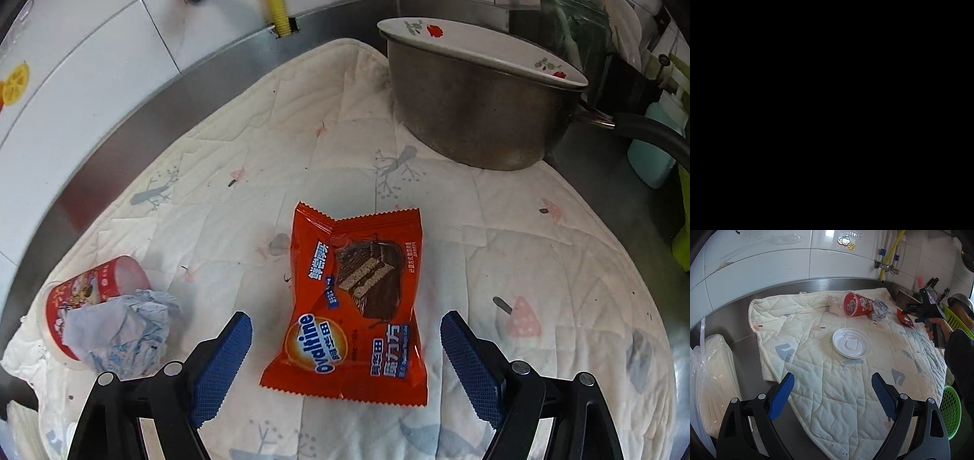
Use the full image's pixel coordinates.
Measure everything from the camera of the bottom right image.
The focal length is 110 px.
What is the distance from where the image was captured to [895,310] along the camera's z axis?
0.485m

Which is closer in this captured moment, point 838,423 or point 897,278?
point 838,423

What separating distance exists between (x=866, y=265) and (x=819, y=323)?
38.6 cm

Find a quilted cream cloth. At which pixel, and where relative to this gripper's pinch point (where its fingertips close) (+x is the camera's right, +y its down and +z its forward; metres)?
(832, 389), offset (-0.002, 0.045, 0.052)

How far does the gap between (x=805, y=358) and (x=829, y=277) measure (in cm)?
29.8

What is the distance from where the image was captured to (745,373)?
182 millimetres

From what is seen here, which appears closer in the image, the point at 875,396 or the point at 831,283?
the point at 875,396

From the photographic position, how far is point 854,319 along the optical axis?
0.360 metres

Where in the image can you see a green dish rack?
[954, 318]

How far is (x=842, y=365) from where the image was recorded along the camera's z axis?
8.80 inches

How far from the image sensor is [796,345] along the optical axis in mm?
242

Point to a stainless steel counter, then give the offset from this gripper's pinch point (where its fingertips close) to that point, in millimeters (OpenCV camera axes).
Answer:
(743, 343), offset (-263, -38, 110)

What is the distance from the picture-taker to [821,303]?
1.161ft

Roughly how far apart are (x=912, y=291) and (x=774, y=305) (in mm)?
826

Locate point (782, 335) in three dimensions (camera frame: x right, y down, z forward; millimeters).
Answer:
(-128, -22, 255)

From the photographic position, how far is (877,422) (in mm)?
141

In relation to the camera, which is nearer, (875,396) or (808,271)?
(875,396)

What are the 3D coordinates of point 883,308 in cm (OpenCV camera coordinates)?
(16.8, -12.2, 32.4)

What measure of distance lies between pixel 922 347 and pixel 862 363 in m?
0.267

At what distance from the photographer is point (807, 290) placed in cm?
30.7
